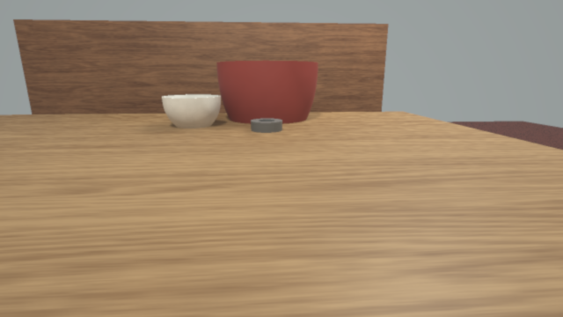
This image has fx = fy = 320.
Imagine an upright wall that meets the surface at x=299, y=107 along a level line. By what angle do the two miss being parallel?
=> approx. 17°
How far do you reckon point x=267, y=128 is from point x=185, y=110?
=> approx. 165 mm
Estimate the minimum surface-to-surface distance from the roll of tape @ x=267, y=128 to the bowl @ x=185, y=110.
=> approx. 82 mm
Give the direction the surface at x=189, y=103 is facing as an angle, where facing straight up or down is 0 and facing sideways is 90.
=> approx. 86°
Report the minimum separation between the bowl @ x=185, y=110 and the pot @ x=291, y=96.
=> approx. 20 mm
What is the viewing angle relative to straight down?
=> approx. 75°
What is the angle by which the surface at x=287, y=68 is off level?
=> approx. 89°
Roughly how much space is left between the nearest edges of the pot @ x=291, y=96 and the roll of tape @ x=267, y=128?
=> approx. 37 mm
